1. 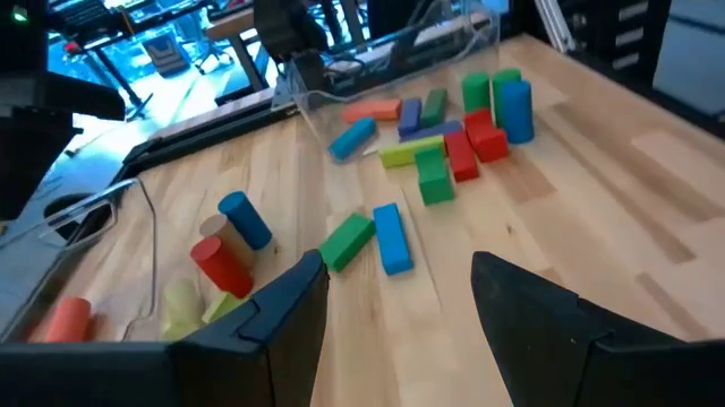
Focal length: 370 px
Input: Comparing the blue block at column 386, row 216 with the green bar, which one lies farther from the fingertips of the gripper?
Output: The green bar
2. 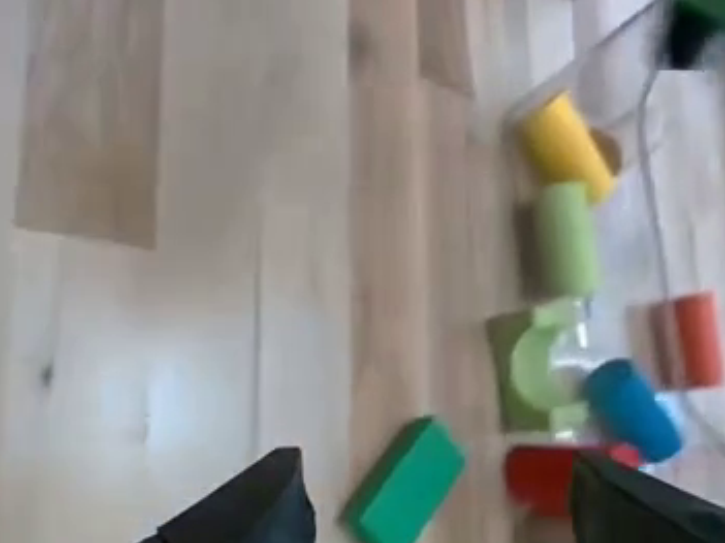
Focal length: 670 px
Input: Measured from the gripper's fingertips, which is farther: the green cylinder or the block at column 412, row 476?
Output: The green cylinder
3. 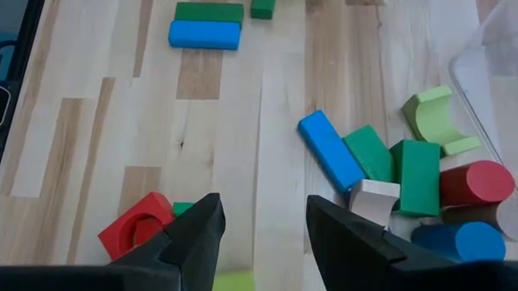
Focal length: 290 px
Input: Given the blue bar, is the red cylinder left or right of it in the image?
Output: Right
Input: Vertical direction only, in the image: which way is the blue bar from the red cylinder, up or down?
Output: Up
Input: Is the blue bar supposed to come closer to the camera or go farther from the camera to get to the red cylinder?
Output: Closer
